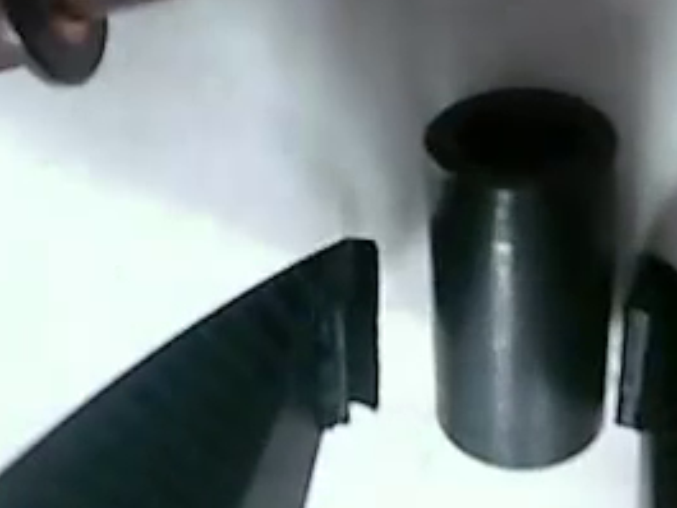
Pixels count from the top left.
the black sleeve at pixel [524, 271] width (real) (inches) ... 0.8
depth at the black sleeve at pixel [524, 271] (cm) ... 11.6
